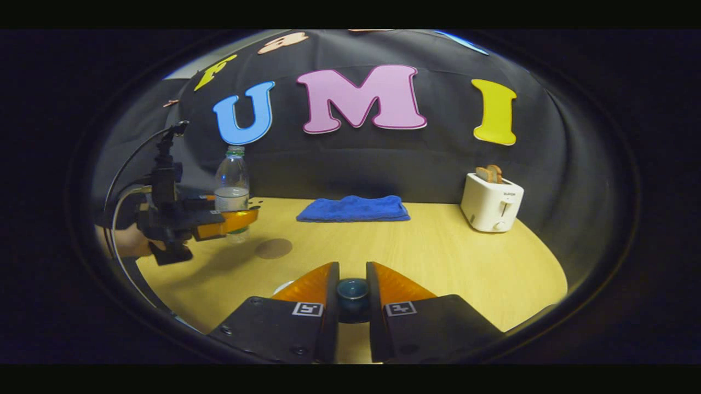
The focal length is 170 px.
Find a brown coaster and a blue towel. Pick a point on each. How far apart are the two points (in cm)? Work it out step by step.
Brown coaster: pixel (274, 248), depth: about 40.2 cm
Blue towel: pixel (351, 209), depth: about 55.0 cm
Offset across the image: about 22.6 cm
Depth offset = 55.0 - 40.2 = 14.8 cm
Distance = sqrt(offset across the image^2 + depth offset^2) = sqrt(22.6^2 + 14.8^2) = 27.0 cm
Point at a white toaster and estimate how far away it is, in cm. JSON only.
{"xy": [490, 204], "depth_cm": 33.0}
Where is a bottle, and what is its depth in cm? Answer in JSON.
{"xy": [225, 197], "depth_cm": 21.2}
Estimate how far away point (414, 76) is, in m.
0.360
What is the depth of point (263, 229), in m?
0.498
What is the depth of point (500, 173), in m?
0.352
